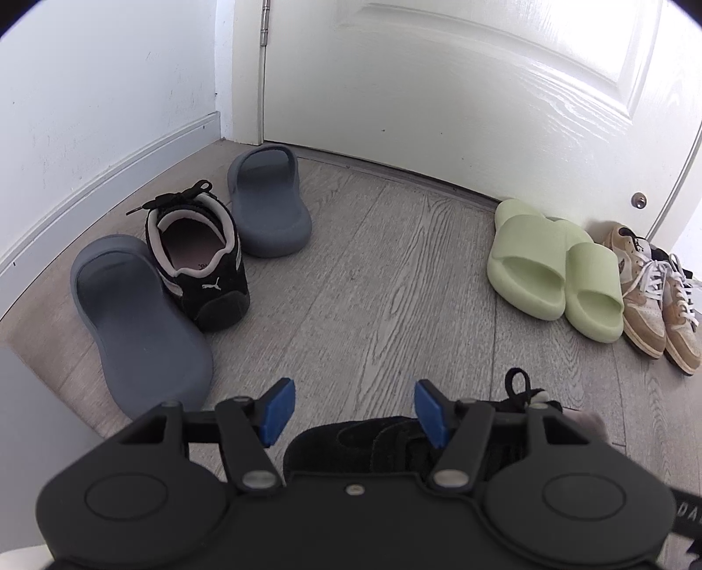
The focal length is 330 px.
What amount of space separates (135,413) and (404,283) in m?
0.30

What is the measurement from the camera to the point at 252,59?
1.499 feet

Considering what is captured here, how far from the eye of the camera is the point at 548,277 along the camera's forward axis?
1.165 feet

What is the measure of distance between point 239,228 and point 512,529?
38.0 cm

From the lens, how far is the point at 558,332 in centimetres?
35.3

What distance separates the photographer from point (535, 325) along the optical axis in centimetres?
35.6

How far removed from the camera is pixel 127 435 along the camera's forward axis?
0.217 feet

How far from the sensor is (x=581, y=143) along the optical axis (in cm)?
39.3

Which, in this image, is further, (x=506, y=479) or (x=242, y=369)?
(x=242, y=369)

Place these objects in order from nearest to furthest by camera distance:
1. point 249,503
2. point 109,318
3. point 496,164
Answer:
point 249,503
point 109,318
point 496,164

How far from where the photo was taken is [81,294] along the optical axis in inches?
8.82

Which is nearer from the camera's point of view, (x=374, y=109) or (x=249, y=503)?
(x=249, y=503)

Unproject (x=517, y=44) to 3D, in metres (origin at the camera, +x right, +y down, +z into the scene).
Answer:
(0.241, -0.389, 0.327)

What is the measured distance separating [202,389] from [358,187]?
40.0 centimetres

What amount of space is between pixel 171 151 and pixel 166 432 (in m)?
0.60

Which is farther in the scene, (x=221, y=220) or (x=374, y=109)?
(x=374, y=109)

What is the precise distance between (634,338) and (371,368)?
0.39m

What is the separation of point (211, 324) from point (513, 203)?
48.3 cm

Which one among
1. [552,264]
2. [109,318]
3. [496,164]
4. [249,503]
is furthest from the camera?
[496,164]

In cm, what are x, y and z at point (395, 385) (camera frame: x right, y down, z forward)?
(3.4, 7.2, 28.5)

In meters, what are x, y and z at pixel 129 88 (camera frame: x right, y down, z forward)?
(-0.362, -0.345, 0.337)

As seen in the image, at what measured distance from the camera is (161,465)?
0.06 m

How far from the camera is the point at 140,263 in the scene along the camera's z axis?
261 mm
